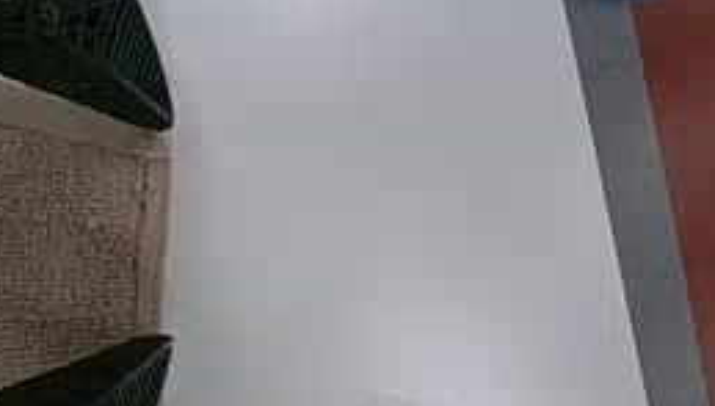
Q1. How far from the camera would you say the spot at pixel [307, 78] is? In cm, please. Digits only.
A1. 24.9

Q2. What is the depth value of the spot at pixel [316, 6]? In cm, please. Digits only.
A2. 25.4

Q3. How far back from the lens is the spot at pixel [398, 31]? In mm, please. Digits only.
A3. 276

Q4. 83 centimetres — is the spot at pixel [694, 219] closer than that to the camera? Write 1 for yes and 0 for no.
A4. 0

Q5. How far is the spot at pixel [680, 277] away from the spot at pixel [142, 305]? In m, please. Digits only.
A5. 2.105

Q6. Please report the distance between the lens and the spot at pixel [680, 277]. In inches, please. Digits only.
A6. 76.6

